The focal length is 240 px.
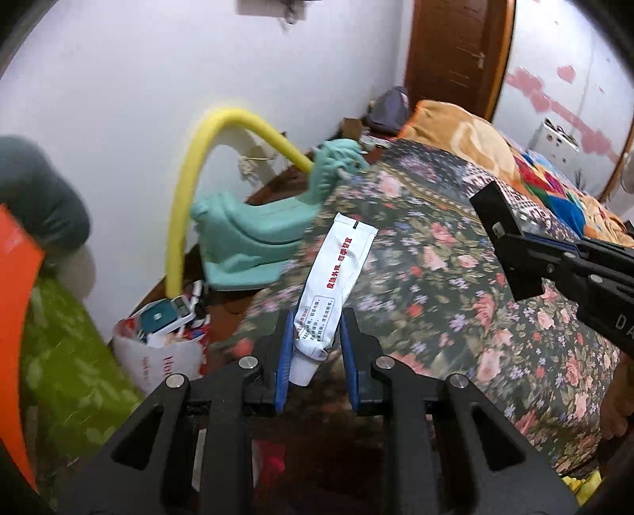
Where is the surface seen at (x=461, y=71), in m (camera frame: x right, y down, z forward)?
(1.507, -1.918, 1.648)

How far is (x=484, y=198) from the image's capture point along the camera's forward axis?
11.9 centimetres

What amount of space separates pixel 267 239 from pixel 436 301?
1.877 feet

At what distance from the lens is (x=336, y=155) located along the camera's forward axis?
0.69 meters

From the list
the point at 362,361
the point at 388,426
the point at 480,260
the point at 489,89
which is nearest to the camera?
the point at 388,426

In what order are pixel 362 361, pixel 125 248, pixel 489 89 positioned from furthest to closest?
pixel 489 89
pixel 125 248
pixel 362 361

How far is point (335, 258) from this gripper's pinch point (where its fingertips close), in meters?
0.04

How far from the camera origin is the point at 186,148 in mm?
643

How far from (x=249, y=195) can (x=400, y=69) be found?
2357 millimetres

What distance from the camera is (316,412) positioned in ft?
0.91

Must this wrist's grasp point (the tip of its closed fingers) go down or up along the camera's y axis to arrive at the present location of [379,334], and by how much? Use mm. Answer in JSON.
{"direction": "down", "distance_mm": 56}

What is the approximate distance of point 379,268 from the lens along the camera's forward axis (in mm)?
316

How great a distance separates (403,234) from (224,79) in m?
0.76

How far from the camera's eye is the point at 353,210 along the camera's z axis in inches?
15.66

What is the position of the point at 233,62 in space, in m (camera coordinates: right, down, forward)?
(-0.288, -0.660, 0.602)

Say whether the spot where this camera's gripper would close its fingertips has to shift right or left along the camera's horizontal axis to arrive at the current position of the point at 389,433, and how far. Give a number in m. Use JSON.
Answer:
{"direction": "right", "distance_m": 0.019}

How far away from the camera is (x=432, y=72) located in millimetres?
1835

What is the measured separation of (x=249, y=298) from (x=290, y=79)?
0.96 meters

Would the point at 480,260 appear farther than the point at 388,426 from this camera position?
Yes

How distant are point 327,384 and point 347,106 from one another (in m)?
1.75

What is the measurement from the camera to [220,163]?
804 millimetres

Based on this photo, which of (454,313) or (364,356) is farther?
(454,313)

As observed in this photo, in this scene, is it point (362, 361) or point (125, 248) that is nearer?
point (362, 361)

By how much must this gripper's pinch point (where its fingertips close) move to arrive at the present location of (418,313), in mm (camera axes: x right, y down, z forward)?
(126, 38, 149)

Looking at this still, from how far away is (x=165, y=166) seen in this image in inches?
23.79

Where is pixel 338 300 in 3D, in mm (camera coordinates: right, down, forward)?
(11, 23, 123)

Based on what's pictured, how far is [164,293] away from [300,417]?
724 millimetres
